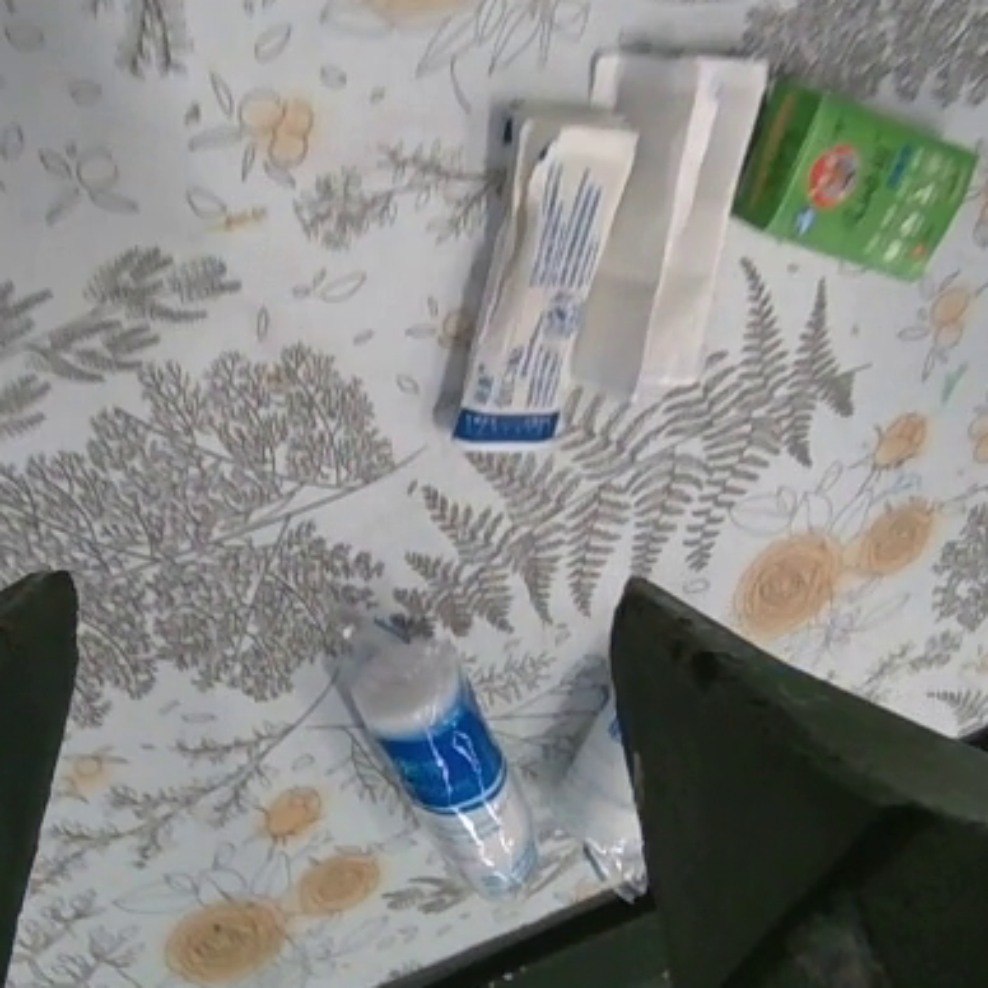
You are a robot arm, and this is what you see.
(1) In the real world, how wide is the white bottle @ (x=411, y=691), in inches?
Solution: 1.1 inches
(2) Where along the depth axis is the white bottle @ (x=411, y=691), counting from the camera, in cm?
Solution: 29.0 centimeters
